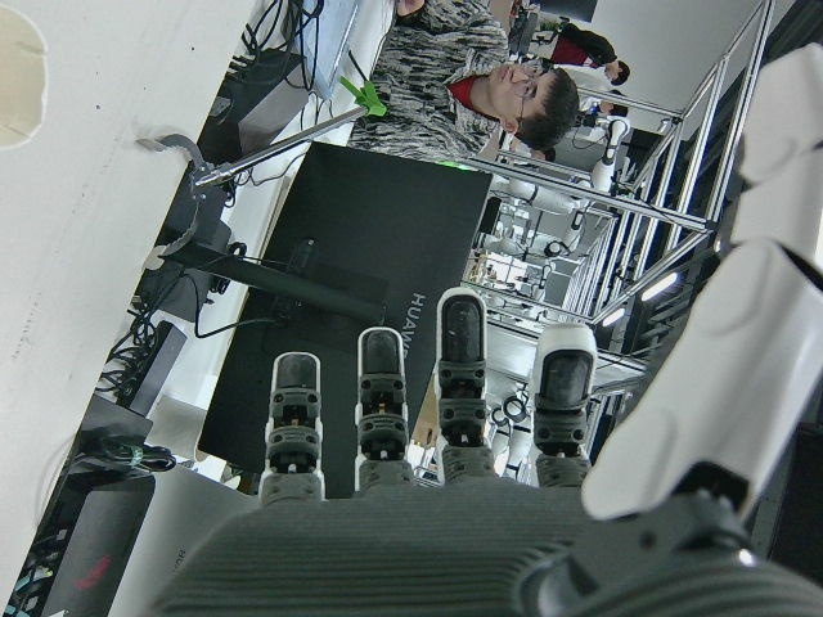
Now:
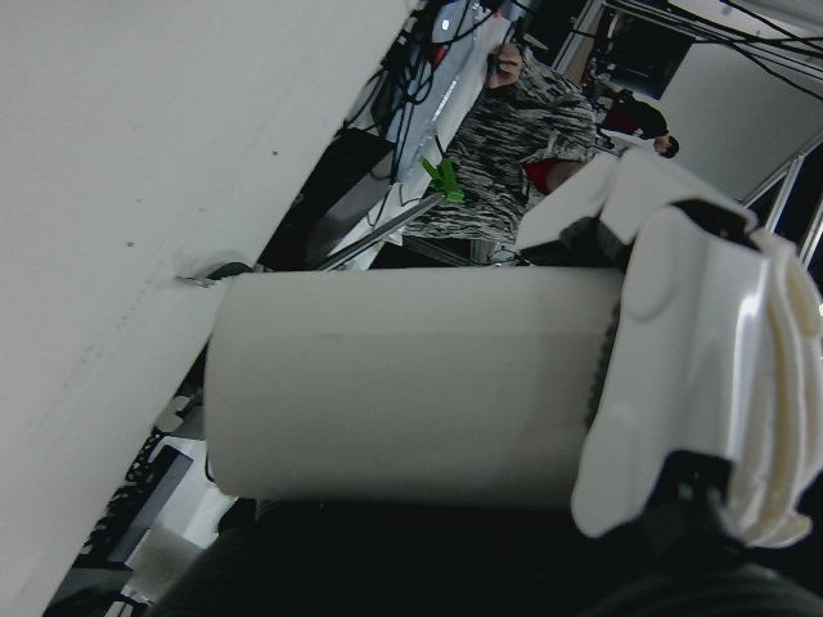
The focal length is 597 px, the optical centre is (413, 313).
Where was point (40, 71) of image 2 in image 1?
out of view
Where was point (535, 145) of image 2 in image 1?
[456, 66]
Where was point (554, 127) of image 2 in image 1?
[469, 47]
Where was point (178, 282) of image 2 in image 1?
[138, 145]
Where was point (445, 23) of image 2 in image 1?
out of view
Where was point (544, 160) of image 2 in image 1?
[465, 78]
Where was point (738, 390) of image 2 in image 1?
out of view
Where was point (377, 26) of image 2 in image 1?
out of view
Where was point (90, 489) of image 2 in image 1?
[103, 306]
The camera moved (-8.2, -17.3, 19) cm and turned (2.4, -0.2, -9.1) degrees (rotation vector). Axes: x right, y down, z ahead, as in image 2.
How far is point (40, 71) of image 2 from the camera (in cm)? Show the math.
Same point in image 1: out of view, so can't triangulate
Depth by eye: about 27.2 cm
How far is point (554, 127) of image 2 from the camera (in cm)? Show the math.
Same point in image 1: (469, 47)
Lens distortion: small
Corrected for the turn = (469, 47) rotated by (-2.4, 0.2, 9.1) degrees = (509, 88)
Parallax in x = 509 - 554 = -45 px
Pixels from centre = 509 - 413 = 96 px
Depth = (focal length * move right - pixels from centre * move ahead) / parallax = (597 * (-8.2) - 96 * 19) / (-45) = (-4895.4 - 1824) / (-45) = -6719.4 / (-45) = 149.3 cm
